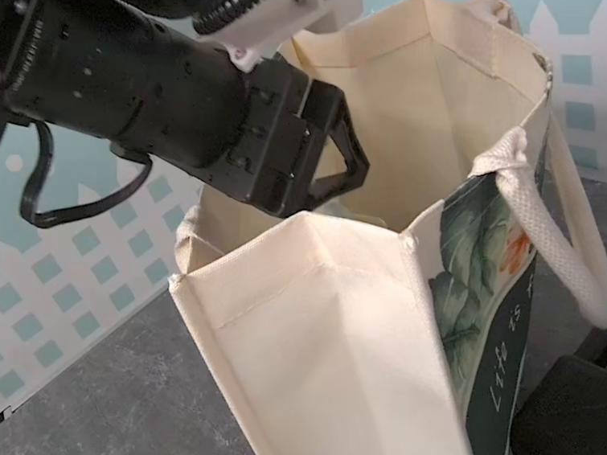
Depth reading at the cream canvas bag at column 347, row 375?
That's 27.9 cm.
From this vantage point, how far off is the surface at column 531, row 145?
Close to 24.8 cm.
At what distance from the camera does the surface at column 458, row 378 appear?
Approximately 26.0 cm.
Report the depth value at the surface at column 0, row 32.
18.6 cm or so.
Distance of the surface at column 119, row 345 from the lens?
64.5 cm or so.
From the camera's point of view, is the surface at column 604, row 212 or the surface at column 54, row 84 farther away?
The surface at column 604, row 212 is farther.
